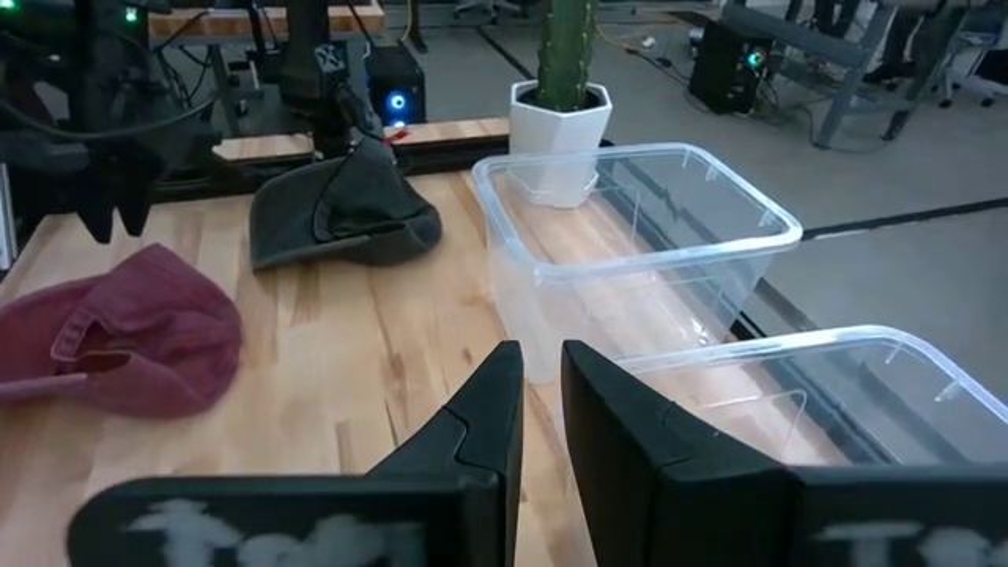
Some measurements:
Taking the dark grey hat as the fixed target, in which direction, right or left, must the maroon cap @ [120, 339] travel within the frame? right
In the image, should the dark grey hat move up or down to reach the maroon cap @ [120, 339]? down
